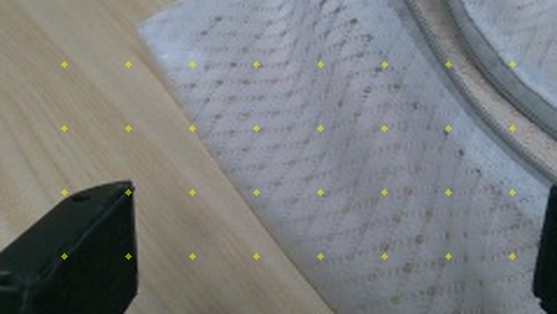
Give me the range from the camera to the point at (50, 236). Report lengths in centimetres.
6.9 cm.
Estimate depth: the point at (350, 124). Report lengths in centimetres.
13.0 cm.
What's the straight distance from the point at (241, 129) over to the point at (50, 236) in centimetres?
7.2 cm.
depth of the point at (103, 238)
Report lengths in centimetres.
7.6 cm.
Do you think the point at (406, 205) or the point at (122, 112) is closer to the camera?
The point at (406, 205).
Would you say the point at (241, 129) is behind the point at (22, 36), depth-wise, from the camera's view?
No.
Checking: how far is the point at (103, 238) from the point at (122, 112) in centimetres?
7.2 cm.
